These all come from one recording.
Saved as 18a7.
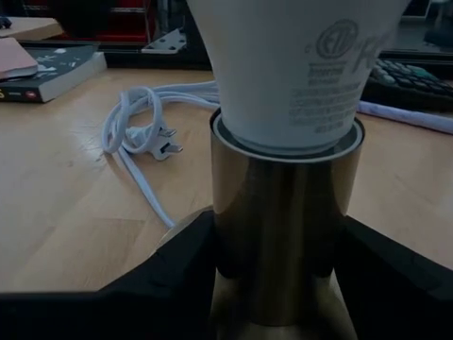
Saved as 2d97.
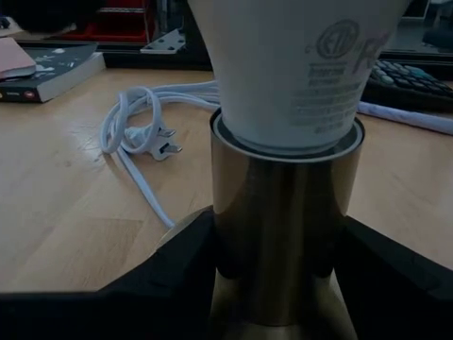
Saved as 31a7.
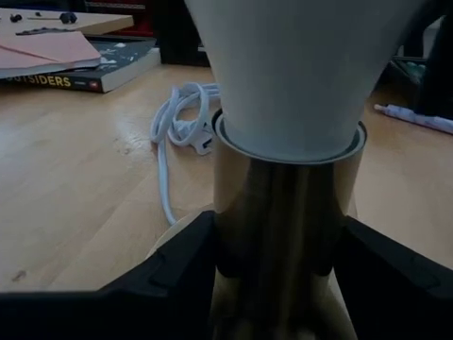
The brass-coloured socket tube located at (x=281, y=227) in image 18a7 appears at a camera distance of 0.075 meters.
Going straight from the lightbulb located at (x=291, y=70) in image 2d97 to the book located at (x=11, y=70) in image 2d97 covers 0.352 meters.
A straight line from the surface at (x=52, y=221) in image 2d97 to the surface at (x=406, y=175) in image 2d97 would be 0.210 meters long.
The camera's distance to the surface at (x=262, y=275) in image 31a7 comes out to 0.087 meters.
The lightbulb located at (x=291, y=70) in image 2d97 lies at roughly 0.056 meters from the camera.
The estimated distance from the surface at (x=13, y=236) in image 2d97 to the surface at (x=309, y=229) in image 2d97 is 0.146 meters.
